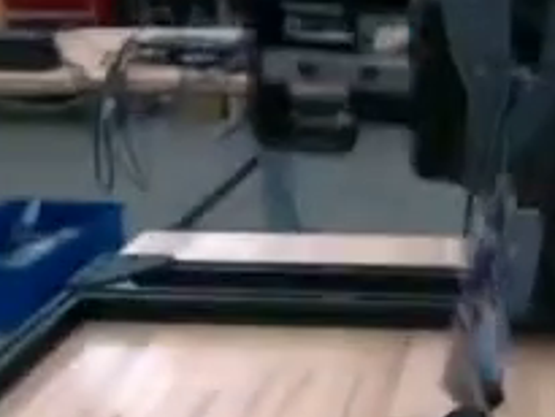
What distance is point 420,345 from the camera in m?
0.589

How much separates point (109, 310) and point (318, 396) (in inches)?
8.00

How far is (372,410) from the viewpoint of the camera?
52.1 cm

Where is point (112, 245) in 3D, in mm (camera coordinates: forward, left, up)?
(2943, 498, -122)

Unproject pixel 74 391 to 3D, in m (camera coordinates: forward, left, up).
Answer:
(0.584, 0.124, -0.116)

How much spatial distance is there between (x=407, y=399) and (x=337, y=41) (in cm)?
29.7

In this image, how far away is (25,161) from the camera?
3901 millimetres

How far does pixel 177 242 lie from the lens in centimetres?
80.9

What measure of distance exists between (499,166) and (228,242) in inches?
23.77

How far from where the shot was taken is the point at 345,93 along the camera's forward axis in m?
0.291

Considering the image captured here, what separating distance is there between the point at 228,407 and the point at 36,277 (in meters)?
2.180

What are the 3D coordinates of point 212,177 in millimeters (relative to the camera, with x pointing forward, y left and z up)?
(3619, 235, 116)

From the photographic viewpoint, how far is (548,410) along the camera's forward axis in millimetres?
495

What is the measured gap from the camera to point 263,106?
11.84 inches

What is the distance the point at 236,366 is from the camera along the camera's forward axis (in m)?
0.590

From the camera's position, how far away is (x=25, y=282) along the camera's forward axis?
8.505ft
